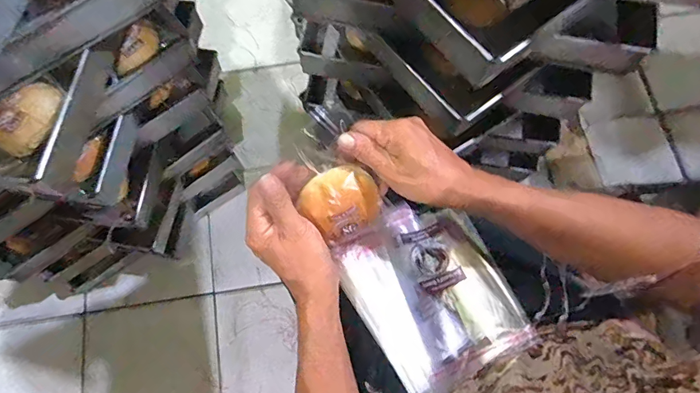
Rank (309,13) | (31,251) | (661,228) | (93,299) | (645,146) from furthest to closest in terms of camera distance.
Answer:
(645,146) → (93,299) → (31,251) → (309,13) → (661,228)

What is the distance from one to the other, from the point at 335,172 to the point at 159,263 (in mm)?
752

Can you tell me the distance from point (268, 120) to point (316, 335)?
85.5 centimetres

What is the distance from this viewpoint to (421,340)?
0.470 metres

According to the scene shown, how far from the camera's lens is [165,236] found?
0.817 meters

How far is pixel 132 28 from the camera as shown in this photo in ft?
1.915

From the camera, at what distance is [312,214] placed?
0.434 m

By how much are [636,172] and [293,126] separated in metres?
0.908

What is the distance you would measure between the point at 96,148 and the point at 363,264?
0.429m

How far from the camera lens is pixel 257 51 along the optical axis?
1202mm

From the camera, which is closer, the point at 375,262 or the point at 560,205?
the point at 560,205

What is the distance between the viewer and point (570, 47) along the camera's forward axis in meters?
0.538

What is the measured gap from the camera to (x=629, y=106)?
1184 millimetres

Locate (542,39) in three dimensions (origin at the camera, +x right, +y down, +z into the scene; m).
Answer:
(0.238, -0.195, 0.539)

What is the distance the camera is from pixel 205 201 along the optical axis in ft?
3.385

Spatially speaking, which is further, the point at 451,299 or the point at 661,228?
the point at 451,299

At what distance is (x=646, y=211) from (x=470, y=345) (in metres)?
0.223

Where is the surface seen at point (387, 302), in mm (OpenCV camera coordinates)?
(42, 119, 475)

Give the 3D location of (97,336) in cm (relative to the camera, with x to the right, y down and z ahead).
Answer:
(-57.7, 32.1, 94.5)

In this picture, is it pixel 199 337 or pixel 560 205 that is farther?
pixel 199 337

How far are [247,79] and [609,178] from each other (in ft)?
3.283

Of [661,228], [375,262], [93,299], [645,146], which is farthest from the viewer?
[645,146]

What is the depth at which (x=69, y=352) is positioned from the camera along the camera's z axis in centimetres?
93.4
